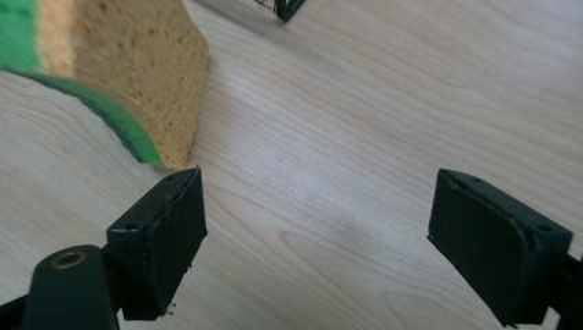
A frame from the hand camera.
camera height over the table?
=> 6.3 inches
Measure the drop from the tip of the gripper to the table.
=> 2.0 inches
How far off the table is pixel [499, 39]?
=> 0.0 inches
